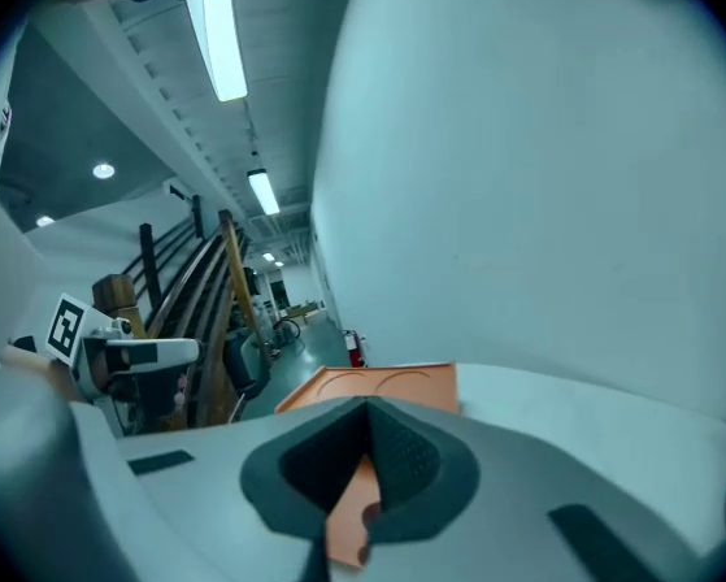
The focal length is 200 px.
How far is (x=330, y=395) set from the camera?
0.275m

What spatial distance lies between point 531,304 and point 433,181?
0.360 meters

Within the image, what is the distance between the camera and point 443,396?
0.208 m

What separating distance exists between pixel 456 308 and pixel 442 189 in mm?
304

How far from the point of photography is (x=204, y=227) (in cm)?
370.6

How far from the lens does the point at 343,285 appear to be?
77.08 inches

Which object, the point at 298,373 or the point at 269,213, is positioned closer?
the point at 298,373

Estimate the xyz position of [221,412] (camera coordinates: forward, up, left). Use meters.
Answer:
(1.226, -0.966, 1.153)

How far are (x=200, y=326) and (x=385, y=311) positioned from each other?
56.79 inches

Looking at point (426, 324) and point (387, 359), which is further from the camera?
point (387, 359)

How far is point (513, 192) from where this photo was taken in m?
0.261

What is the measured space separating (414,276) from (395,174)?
0.345m

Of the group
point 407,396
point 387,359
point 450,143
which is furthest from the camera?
point 387,359

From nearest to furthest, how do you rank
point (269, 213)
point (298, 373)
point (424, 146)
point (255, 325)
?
point (424, 146), point (298, 373), point (255, 325), point (269, 213)

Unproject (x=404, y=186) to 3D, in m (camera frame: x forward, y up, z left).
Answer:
(0.559, 0.325, -0.126)

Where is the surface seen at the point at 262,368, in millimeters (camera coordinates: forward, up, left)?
(2152, -934, 1227)

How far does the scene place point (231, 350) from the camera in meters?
1.750

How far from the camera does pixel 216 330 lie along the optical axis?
1630mm

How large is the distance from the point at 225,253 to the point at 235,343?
48.72 inches

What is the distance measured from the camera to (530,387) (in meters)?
0.228

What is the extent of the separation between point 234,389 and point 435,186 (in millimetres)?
2201

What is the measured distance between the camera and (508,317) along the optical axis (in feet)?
1.089

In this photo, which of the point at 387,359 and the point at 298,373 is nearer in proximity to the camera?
the point at 387,359
